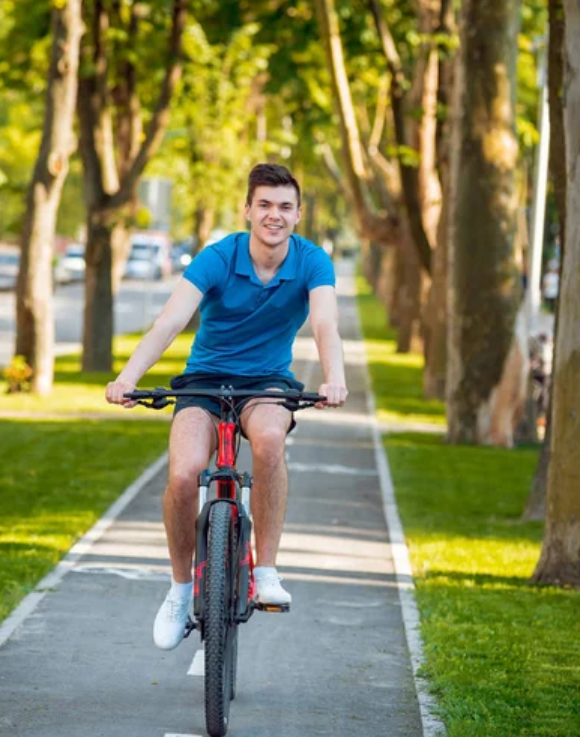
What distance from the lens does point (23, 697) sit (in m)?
7.48

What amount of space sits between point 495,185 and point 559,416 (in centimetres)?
988

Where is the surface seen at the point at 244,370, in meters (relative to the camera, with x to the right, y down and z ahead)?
(-0.17, 0.01, 7.27)

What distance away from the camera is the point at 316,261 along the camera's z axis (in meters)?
7.25

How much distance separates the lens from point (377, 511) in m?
15.1

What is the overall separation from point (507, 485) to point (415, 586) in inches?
274

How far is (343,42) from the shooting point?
3201 centimetres

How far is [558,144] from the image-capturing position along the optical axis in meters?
15.2

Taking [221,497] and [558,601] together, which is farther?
[558,601]

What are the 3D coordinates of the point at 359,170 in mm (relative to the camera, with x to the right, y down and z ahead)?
(1114, -3161, 31077)

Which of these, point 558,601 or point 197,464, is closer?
point 197,464

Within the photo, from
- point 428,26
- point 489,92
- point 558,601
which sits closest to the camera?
point 558,601

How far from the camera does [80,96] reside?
30710 millimetres

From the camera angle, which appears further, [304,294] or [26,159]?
[26,159]

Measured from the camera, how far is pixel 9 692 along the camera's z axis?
7.54 meters

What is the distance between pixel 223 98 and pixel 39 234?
53.1ft

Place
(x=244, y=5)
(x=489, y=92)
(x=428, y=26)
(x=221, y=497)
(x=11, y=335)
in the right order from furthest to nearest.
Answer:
(x=11, y=335) → (x=244, y=5) → (x=428, y=26) → (x=489, y=92) → (x=221, y=497)

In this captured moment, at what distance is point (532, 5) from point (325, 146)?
47.2 ft

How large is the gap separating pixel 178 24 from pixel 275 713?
23318mm

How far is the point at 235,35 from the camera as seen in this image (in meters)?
35.8

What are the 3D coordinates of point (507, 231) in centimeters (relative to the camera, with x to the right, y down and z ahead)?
(233, -147, 2094)

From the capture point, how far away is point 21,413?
2293 centimetres

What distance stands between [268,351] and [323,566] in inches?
187
